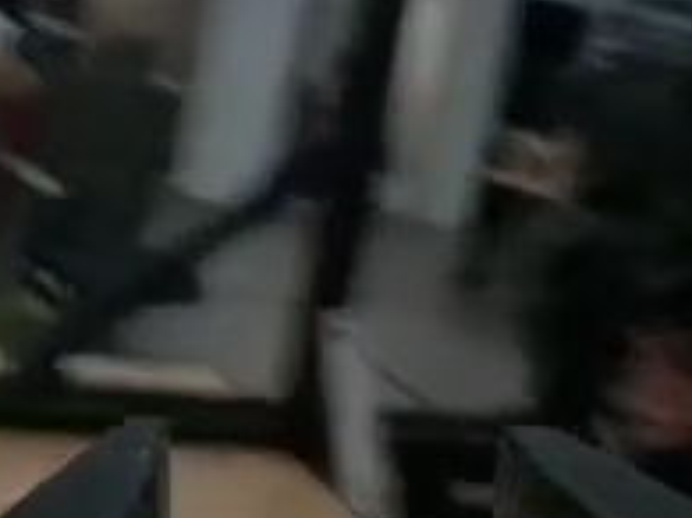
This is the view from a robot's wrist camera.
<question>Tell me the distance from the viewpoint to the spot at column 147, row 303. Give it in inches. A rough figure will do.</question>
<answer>31 in</answer>
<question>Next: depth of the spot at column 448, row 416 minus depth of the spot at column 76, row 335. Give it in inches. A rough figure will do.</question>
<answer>8 in</answer>
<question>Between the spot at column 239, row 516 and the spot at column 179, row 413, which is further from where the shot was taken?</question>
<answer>the spot at column 179, row 413</answer>
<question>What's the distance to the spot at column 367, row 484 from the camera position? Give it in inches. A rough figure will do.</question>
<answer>30 in</answer>
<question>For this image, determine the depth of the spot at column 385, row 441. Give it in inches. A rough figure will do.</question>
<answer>35 in</answer>
